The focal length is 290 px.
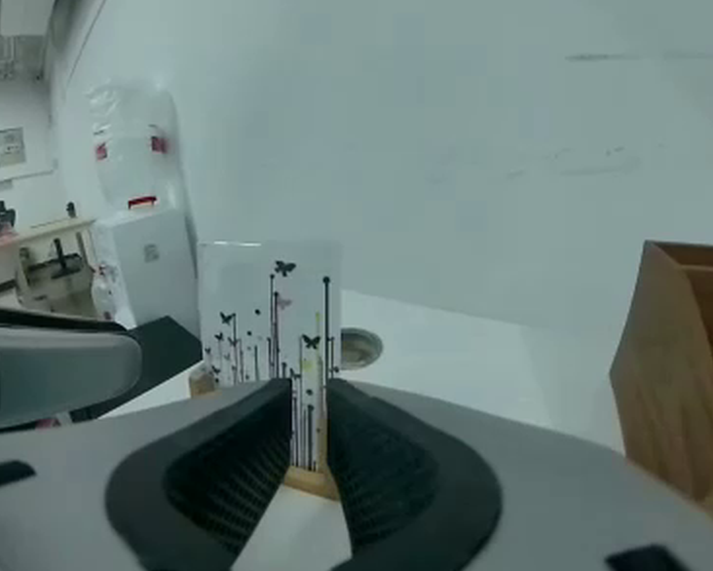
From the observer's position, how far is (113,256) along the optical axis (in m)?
0.750

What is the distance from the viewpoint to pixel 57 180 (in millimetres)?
2697

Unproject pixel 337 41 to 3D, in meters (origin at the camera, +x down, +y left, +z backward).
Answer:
(-0.460, 0.019, -0.445)

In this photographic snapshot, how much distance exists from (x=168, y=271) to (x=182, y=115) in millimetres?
555

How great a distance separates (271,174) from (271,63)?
10.55 inches

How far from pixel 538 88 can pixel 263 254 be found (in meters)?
0.455

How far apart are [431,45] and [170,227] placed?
94.7 centimetres

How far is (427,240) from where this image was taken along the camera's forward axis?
533 millimetres

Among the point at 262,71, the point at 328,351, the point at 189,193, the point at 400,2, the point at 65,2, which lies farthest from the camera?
the point at 65,2

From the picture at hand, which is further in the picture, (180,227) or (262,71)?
(180,227)

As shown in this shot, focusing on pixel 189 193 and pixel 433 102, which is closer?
pixel 433 102

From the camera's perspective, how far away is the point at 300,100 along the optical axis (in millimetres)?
538

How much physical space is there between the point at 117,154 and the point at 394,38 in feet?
2.978

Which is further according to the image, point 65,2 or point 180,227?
point 65,2

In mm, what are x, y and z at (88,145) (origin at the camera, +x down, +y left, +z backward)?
(-993, 1993, -1476)

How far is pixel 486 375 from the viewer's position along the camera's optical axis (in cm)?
25.1

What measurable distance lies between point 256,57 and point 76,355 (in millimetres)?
745

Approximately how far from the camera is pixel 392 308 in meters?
0.369

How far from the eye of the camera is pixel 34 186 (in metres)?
2.444

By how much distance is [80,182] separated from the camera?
1.905 m

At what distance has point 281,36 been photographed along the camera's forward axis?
0.488 metres

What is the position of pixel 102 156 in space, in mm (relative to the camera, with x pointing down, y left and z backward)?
(-402, 836, -687)

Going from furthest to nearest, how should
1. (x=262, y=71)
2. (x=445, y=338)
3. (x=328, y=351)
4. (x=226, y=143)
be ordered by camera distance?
1. (x=226, y=143)
2. (x=262, y=71)
3. (x=445, y=338)
4. (x=328, y=351)
